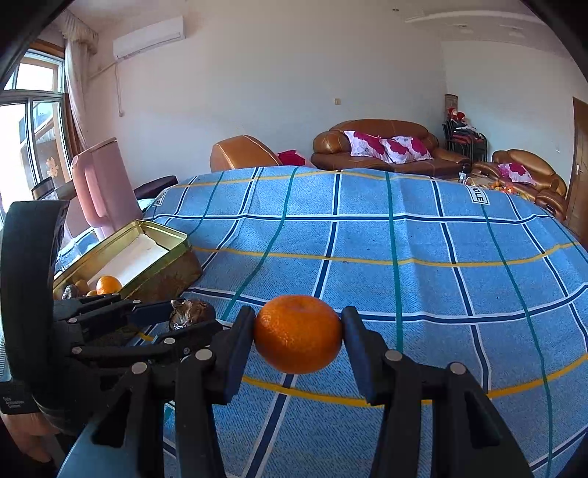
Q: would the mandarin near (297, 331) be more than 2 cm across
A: Yes.
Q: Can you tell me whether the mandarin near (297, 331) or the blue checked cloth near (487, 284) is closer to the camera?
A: The mandarin.
